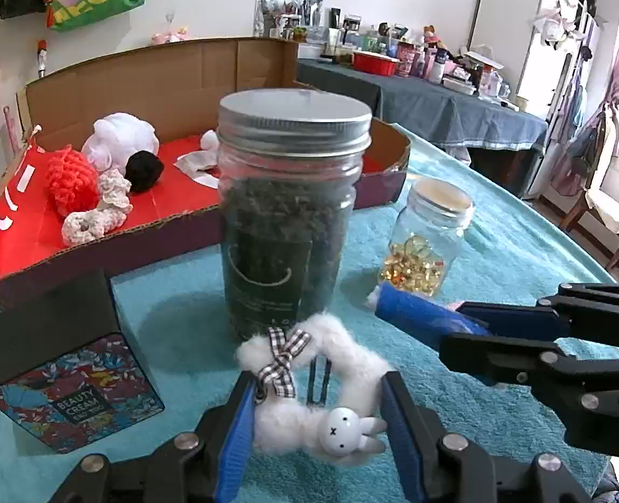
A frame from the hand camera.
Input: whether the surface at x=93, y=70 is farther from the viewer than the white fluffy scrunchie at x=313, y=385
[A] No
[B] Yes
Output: [B] Yes
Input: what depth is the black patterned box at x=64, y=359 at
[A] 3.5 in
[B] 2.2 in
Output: [A] 3.5 in
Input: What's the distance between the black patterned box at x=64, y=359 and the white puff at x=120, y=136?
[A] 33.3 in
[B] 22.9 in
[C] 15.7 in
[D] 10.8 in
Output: [D] 10.8 in
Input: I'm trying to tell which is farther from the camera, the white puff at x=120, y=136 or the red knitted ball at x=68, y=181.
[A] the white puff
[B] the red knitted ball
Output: [A] the white puff
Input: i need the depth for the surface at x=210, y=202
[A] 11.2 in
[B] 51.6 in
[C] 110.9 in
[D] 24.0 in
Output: [A] 11.2 in
